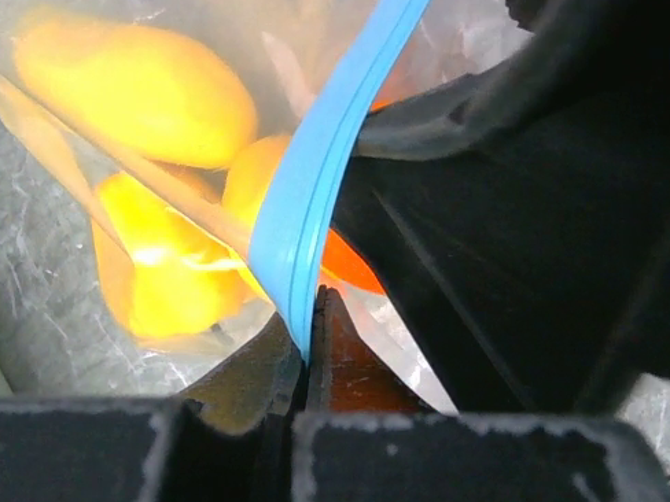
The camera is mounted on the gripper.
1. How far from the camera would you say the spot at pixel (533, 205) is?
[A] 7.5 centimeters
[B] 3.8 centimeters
A
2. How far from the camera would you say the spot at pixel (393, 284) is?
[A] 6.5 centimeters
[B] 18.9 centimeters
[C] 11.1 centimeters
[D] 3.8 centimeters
C
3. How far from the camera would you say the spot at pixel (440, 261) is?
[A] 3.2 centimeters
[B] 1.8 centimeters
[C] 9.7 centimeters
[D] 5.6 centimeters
C
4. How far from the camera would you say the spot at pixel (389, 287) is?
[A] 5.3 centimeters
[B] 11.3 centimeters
B
